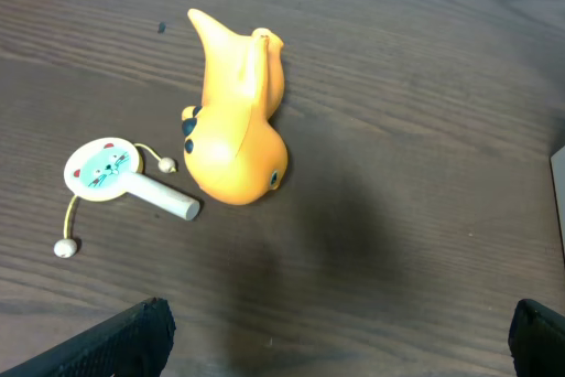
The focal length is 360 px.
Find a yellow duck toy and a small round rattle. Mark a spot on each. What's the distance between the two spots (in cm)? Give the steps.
Yellow duck toy: pixel (235, 146), depth ≈ 21.6 cm
Small round rattle: pixel (105, 164), depth ≈ 25.7 cm
Gap across the image ≈ 10.6 cm
Depth gap = 25.7 - 21.6 = 4.1 cm
Distance = √(gap across the image² + depth gap²) = √(10.6² + 4.1²) = 11.4 cm
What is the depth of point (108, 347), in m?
0.074
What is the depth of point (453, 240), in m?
0.277
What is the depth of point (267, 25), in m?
0.359
